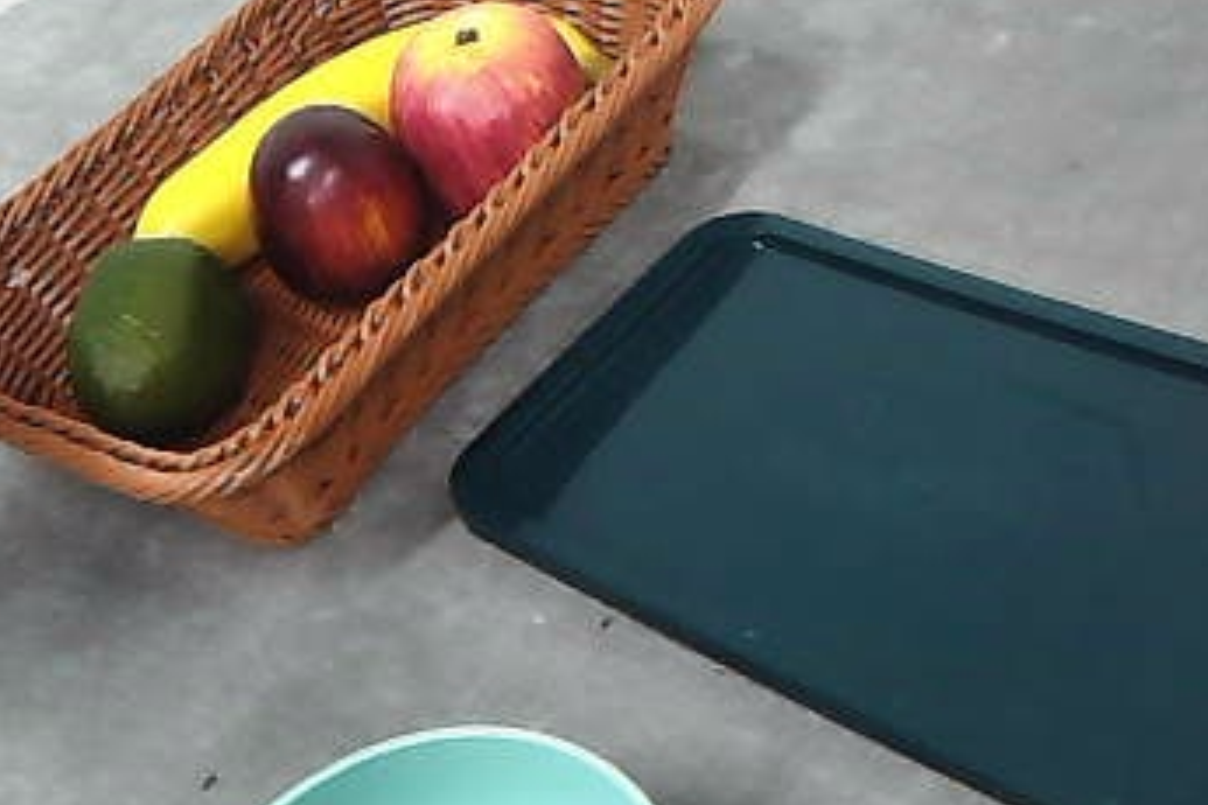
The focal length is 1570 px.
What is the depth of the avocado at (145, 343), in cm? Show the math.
Real size ≈ 5.9 cm
Edges: (68, 343), (253, 343)
Size in the image = 253 - 68 = 185 px
Distance from the camera = focal length · real size / size in the image = 1570 · 5.9 / 185 = 50.1 cm
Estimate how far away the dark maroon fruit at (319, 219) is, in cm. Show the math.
Real size ≈ 6.1 cm
Edges: (273, 266), (396, 142)
Size in the image = √((396 - 273)² + (266 - 142)²) = 175 px
Distance from the camera = focal length · real size / size in the image = 1570 · 6.1 / 175 = 54.7 cm
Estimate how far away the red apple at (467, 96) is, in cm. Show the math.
Real size ≈ 6.8 cm
Edges: (411, 153), (550, 15)
Size in the image = √((550 - 411)² + (153 - 15)²) = 196 px
Distance from the camera = focal length · real size / size in the image = 1570 · 6.8 / 196 = 54.5 cm
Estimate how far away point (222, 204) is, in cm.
56.5
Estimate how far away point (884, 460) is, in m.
0.472
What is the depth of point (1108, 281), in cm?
50.7
